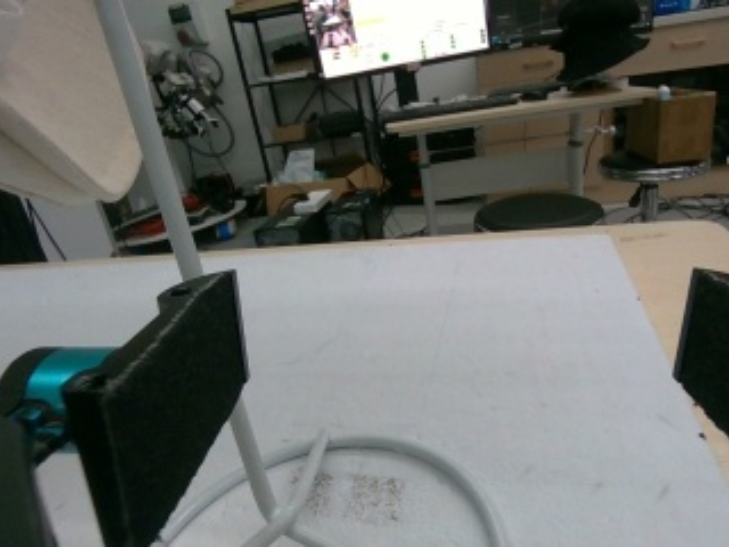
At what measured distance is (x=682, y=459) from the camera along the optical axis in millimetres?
184

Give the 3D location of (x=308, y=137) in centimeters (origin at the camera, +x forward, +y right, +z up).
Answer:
(313.6, -34.1, 84.9)

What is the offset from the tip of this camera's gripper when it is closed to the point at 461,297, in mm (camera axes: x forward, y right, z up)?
(237, 51, -11)

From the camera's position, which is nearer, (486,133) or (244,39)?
(486,133)

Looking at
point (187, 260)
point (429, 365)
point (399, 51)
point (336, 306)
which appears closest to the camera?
point (187, 260)

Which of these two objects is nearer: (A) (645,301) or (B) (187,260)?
(B) (187,260)

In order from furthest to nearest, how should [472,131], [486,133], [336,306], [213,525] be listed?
[472,131], [486,133], [336,306], [213,525]

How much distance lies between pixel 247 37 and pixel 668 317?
342.8 centimetres

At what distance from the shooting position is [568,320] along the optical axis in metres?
0.294

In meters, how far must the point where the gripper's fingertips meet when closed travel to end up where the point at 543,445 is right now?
0.130

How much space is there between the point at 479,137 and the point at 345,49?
3.432 feet

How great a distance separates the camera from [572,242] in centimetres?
40.7

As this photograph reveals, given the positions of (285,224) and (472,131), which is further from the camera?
(472,131)

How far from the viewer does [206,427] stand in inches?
3.33

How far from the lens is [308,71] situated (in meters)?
3.030

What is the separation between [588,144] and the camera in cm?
230.7

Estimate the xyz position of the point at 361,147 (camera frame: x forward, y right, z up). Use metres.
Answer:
(3.134, -0.014, 0.797)

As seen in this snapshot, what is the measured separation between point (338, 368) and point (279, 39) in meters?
3.319

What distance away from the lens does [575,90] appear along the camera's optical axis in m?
1.531

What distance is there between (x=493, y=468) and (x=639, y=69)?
8.205 ft

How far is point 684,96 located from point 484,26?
27.03 inches

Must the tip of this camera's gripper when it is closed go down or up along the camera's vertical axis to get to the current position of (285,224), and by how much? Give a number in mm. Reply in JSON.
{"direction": "up", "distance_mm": 174}

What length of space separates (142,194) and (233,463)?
3065mm

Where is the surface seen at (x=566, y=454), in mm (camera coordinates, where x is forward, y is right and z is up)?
(199, 84, -75)

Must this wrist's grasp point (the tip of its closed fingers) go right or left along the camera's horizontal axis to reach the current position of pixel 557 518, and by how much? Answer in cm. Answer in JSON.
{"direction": "right", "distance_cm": 5.1}

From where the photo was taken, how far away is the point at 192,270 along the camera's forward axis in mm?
117

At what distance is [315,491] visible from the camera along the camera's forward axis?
209 mm
